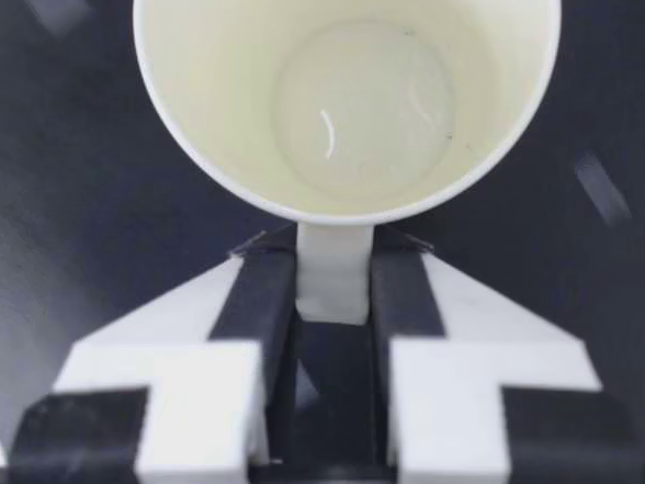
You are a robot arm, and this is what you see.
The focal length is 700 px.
camera depth of the surface at <569, 212> (inches):
9.8
distance camera to the surface at <530, 133> (inches):
10.0
depth at the surface at <542, 214> (inches):
9.8
